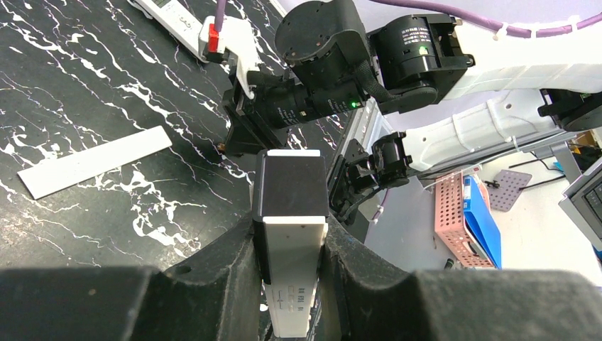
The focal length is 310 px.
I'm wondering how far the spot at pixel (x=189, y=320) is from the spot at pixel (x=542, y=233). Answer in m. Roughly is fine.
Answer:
3.01
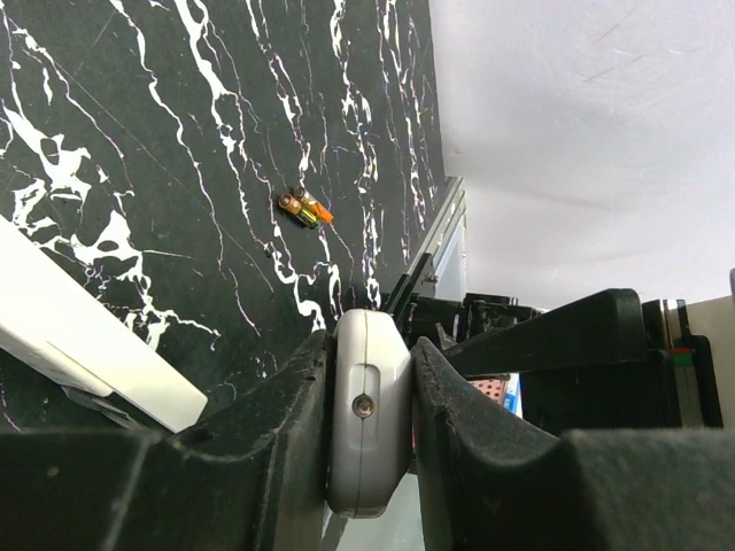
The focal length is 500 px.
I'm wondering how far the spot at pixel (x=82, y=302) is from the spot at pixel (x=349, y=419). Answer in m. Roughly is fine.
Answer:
0.11
